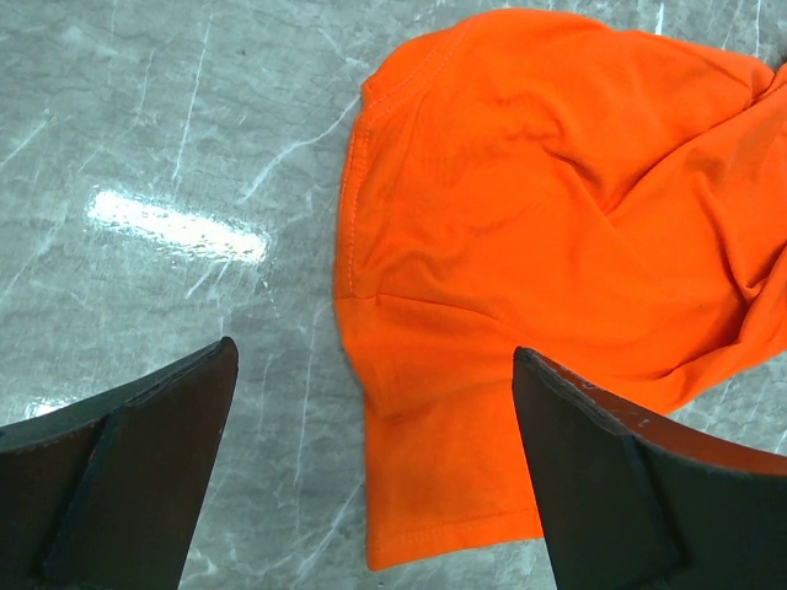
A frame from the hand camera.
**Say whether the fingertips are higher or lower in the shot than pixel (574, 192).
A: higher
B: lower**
B

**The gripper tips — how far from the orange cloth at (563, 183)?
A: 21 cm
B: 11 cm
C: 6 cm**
A

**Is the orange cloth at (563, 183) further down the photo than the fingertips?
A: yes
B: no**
B

